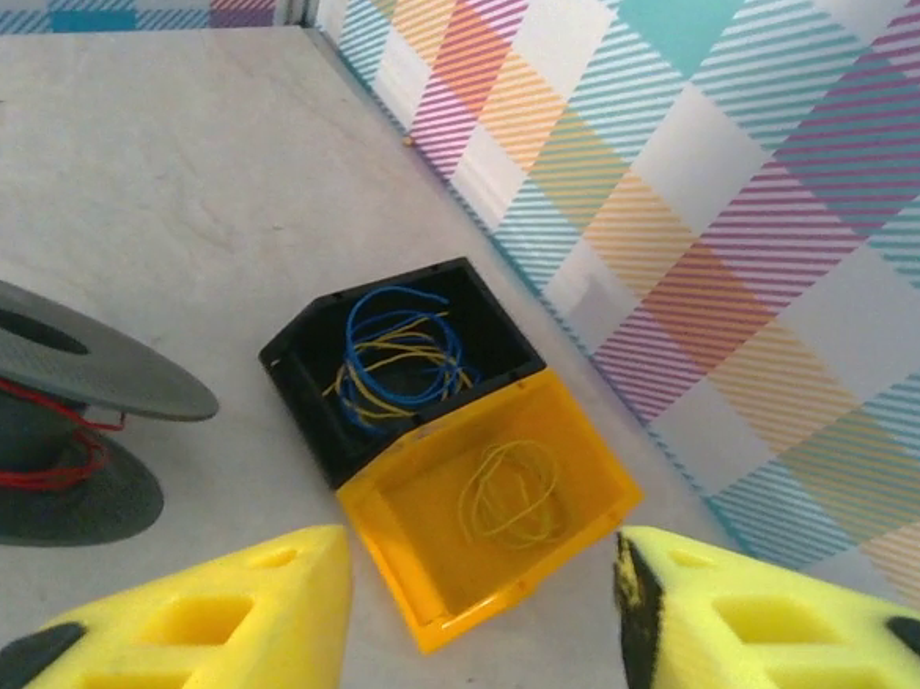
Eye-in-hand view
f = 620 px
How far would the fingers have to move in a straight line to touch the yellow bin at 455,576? ~37.4 cm
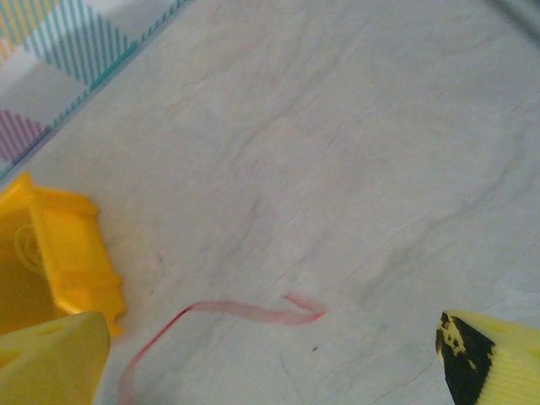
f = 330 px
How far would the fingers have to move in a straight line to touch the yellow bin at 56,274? ~27.1 cm
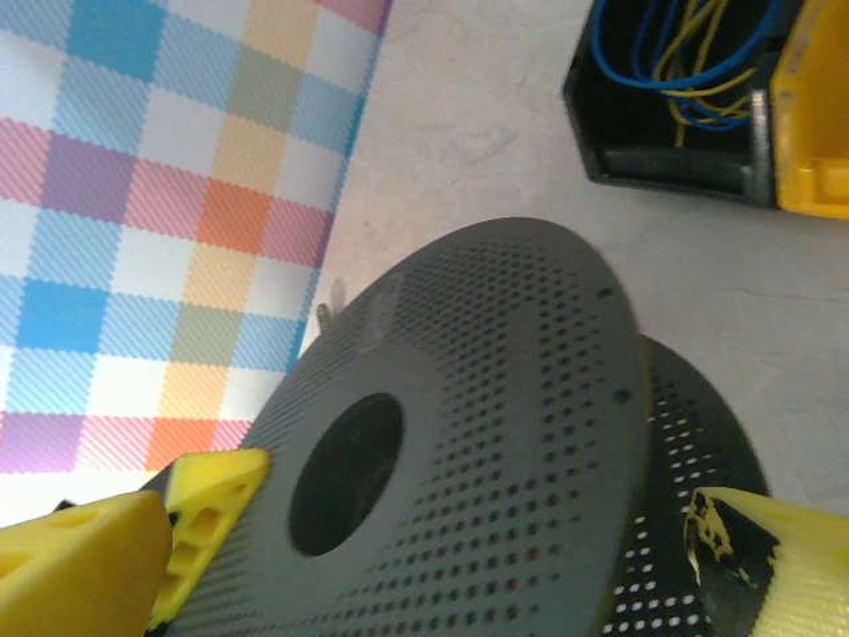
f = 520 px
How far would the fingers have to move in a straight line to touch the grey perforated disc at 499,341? ~5.3 cm
